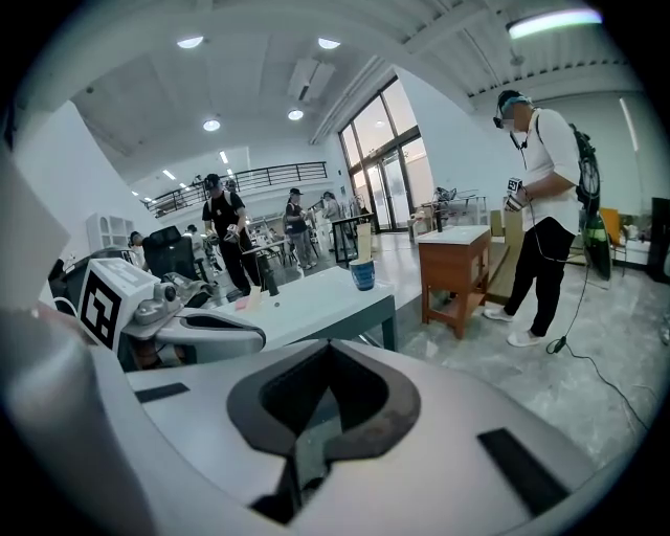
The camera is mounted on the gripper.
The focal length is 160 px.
Checking the spot at pixel <392, 164> against the spot at pixel <381, 259>, the farther from the camera turns out to be the spot at pixel <392, 164>.
Comparing how far the toothbrush at pixel <364, 241> and the spot at pixel <418, 191> are from the camera, the farther is the spot at pixel <418, 191>.
Along the camera's viewing axis, the cup at pixel <362, 273> is 0.47 m out.
As the crow flies, the toothbrush at pixel <364, 241> to the cup at pixel <362, 273> is 0.11 m.
The picture puts the spot at pixel <443, 149> at a depth of 2.41 m.
Between the spot at pixel <394, 131> and the spot at pixel <318, 285>, the lens is nearest to the spot at pixel <318, 285>.
